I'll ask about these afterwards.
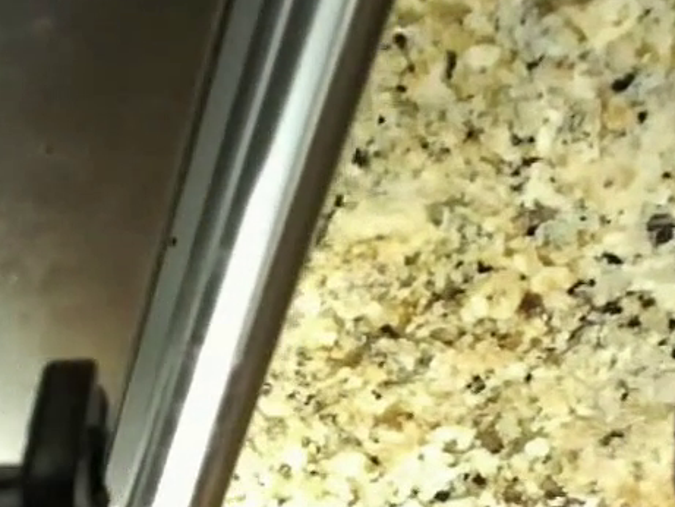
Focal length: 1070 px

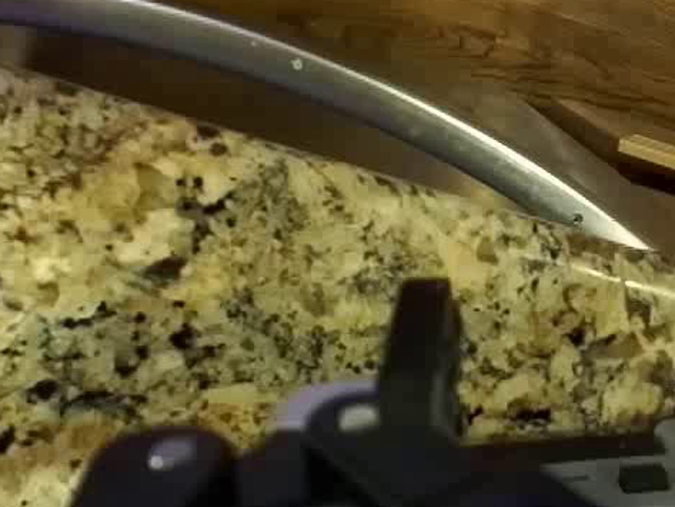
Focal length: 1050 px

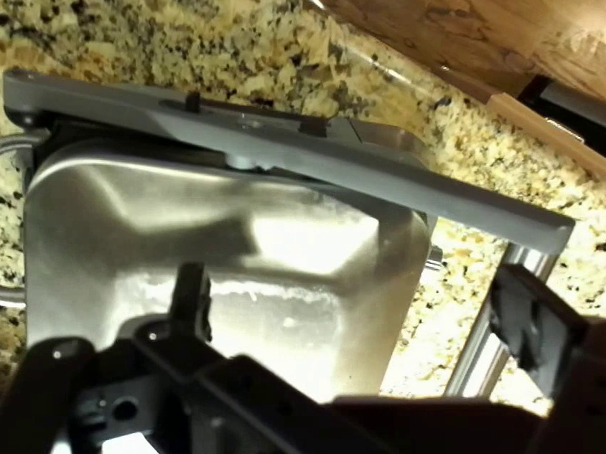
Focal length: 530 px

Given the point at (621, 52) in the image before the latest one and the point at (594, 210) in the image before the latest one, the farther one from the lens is the point at (621, 52) in the image before the latest one.
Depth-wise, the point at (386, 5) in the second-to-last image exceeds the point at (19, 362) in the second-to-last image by 0.903 m.
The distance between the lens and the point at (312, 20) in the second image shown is 1.315 m.
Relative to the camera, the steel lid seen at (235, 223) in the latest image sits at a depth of 0.268 m.
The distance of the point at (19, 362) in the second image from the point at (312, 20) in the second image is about 0.968 m.
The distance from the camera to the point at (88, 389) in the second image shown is 0.410 m.
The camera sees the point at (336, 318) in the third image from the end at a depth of 0.428 m.
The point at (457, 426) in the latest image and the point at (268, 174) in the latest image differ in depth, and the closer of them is the point at (457, 426) in the latest image.
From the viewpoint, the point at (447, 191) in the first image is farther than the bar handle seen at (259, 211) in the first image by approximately 0.234 m.
